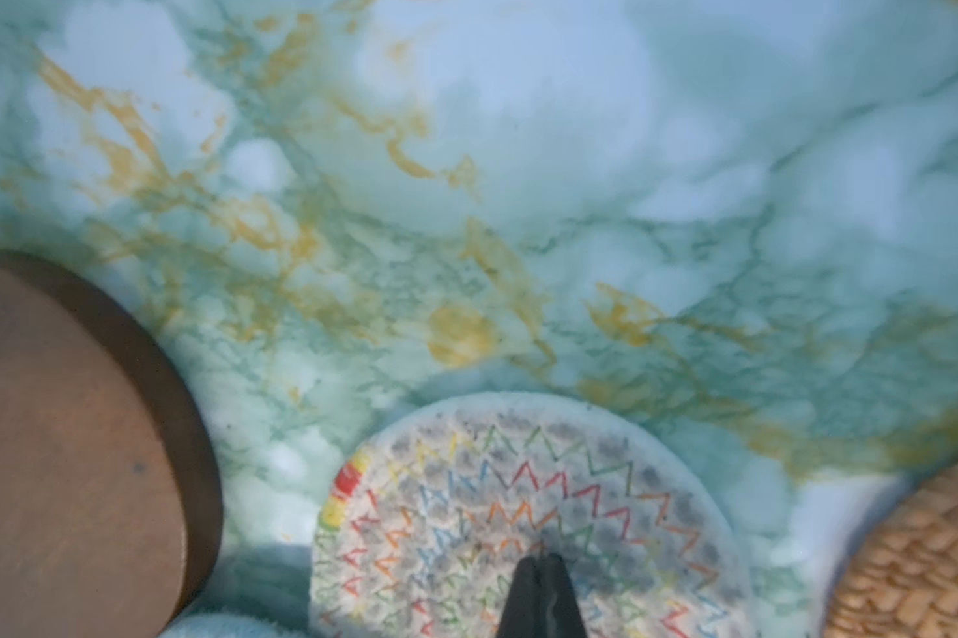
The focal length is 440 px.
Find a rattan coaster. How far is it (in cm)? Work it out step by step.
Location: (493, 478)
Opposite edges: (314, 560), (742, 564)
Apparent size = √((742 - 314)² + (564 - 560)²) = 428 px
Actual size ≈ 9.7 cm
Distance from the camera = focal length · actual size / apparent size = 440 · 9.7 / 428 = 10.0 cm
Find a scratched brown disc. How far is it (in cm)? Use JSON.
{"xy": [50, 497], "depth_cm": 11.1}
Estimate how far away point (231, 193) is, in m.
0.096
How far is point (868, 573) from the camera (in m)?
0.085
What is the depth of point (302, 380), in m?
0.102
